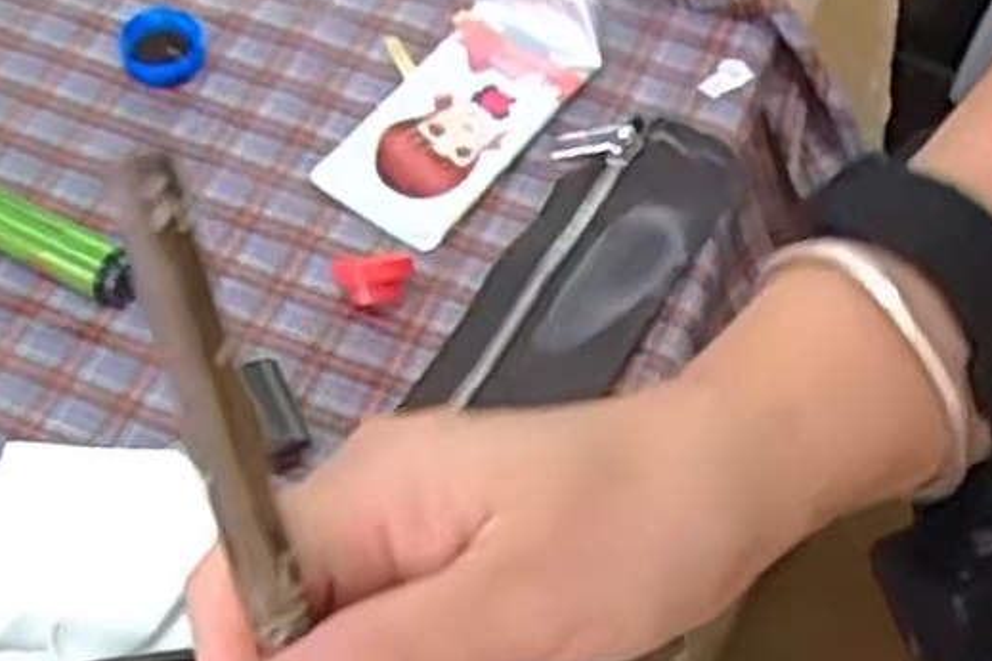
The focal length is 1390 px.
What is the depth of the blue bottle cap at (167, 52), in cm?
50.5
